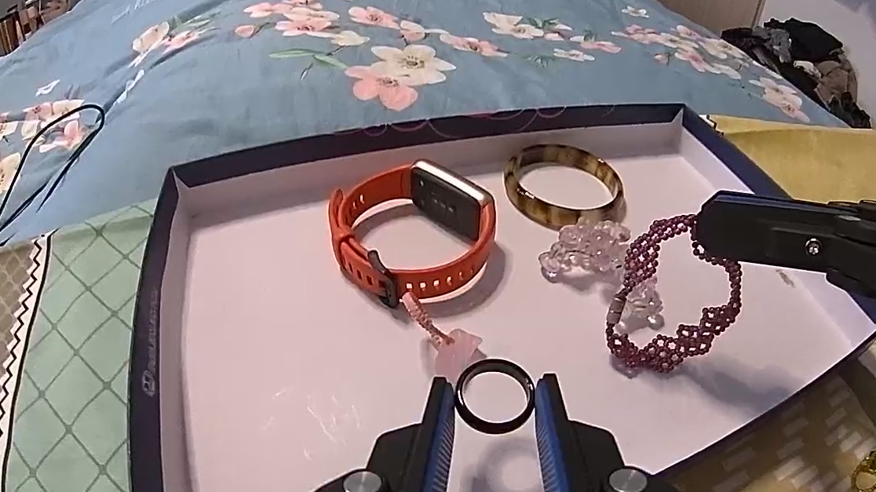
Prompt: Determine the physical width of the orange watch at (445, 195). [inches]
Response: 2.6 inches.

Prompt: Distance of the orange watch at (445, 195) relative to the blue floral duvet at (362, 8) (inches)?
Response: 23.5 inches.

